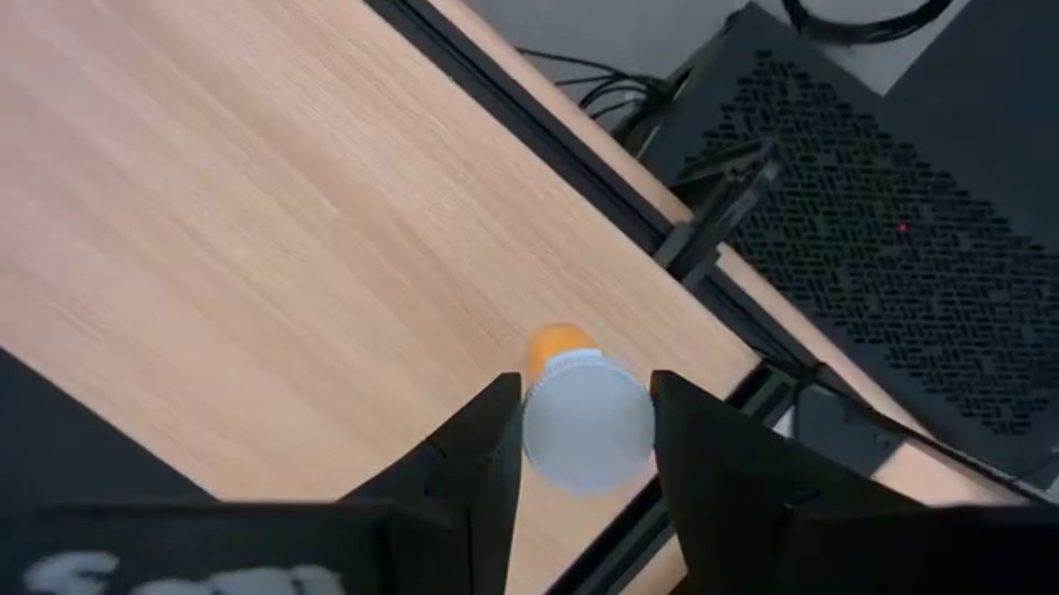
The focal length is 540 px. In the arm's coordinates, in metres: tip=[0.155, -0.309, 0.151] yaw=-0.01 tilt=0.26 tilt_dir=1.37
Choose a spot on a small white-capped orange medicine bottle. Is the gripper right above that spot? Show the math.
Small white-capped orange medicine bottle: at (578, 418)
Where the gripper would land: (584, 391)
Error right in the image ≈ -0.002 m
Error up in the image ≈ -0.003 m
Image right, in the arm's axes = (cos(yaw), sin(yaw)) = (cos(-0.01), sin(-0.01)) = (1.000, -0.010)
Image up, in the arm's axes = (-sin(yaw), cos(yaw)) = (0.010, 1.000)
Move = error right × image right + error up × image up = -0.002 × (1.000, -0.010) + (-0.003) × (0.010, 1.000) = (-0.002, -0.003) m
Goal = tip + move = (0.155, -0.309) + (-0.002, -0.003) = (0.153, -0.312) m
Distance to move = √((-0.002)² + (-0.003)²) = 0.004 m
Lined up (within 0.02 m)? 0.004 < 0.02, so yes
